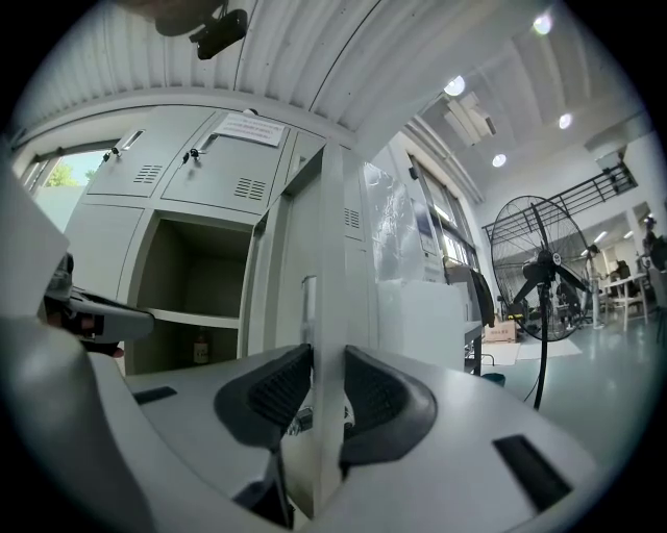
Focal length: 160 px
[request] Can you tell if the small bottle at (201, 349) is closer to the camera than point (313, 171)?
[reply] No
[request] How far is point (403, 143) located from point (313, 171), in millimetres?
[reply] 4494 mm
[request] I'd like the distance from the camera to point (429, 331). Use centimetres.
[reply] 44.4 cm
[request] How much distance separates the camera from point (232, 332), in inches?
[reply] 21.9 in
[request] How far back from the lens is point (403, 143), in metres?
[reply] 3.000 m
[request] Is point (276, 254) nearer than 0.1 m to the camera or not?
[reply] No
